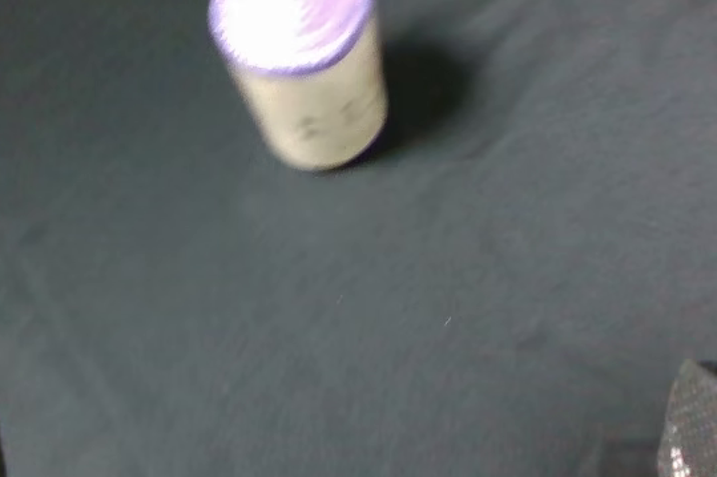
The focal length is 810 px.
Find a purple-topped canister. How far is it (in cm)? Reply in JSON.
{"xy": [305, 45], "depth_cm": 31.9}
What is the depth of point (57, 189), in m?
0.450
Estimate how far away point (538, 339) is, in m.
0.382
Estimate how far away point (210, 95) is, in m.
0.450
